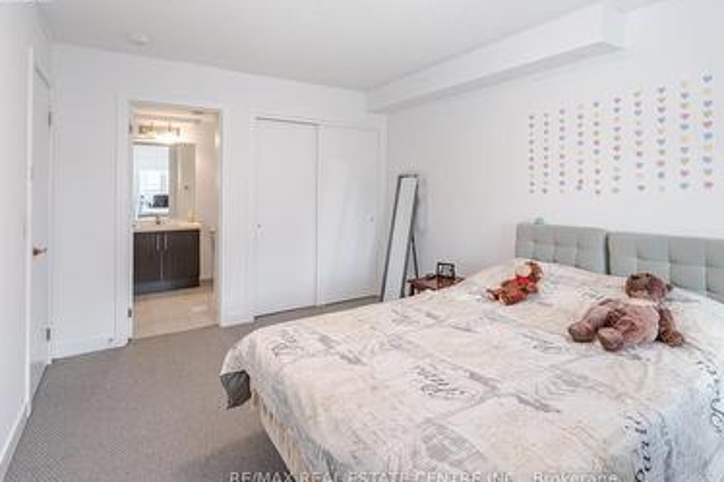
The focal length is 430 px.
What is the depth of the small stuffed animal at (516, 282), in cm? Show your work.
Endpoints: (492, 299), (540, 265)
True size ≈ 36.7 cm
Size in the image = √((540 - 492)² + (299 - 265)²) = 59 px
Depth = focal length · true size / size in the image = 430 · 36.7 / 59 = 267.5 cm
